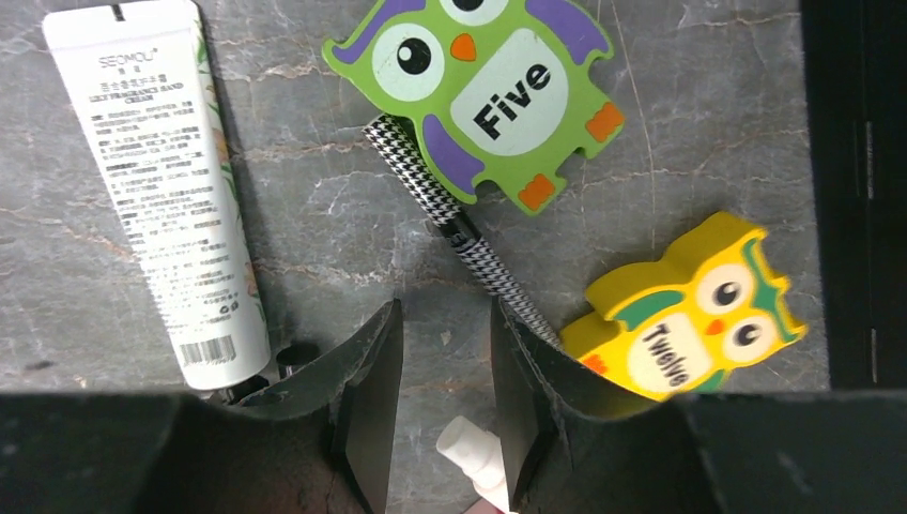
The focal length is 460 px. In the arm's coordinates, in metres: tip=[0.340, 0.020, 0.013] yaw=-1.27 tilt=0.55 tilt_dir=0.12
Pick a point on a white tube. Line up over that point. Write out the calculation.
White tube: pixel (127, 48)
Spot straight below the gripper: (444, 302)
Error right in the picture ≈ -0.081 m
Error up in the picture ≈ 0.077 m
Picture right, in the arm's axes = (cos(yaw), sin(yaw)) = (cos(-1.27), sin(-1.27)) = (0.296, -0.955)
Picture up, in the arm's axes = (-sin(yaw), cos(yaw)) = (0.955, 0.296)
Move = error right × picture right + error up × picture up = -0.081 × (0.296, -0.955) + 0.077 × (0.955, 0.296) = (0.050, 0.100) m
New position = tip + move = (0.340, 0.020) + (0.050, 0.100) = (0.390, 0.120) m
Length of the move = √(0.050² + 0.100²) = 0.112 m
Lined up before the move (within 0.02 m)? 0.112 ≥ 0.02, so no
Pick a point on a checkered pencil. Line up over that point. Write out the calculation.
Checkered pencil: pixel (388, 138)
Spot straight below the gripper: (444, 302)
Error right in the picture ≈ -0.016 m
Error up in the picture ≈ 0.054 m
Picture right, in the arm's axes = (cos(yaw), sin(yaw)) = (cos(-1.27), sin(-1.27)) = (0.296, -0.955)
Picture up, in the arm's axes = (-sin(yaw), cos(yaw)) = (0.955, 0.296)
Move = error right × picture right + error up × picture up = -0.016 × (0.296, -0.955) + 0.054 × (0.955, 0.296) = (0.047, 0.031) m
New position = tip + move = (0.340, 0.020) + (0.047, 0.031) = (0.387, 0.051) m
Length of the move = √(0.047² + 0.031²) = 0.056 m
Lined up before the move (within 0.02 m)? 0.056 ≥ 0.02, so no
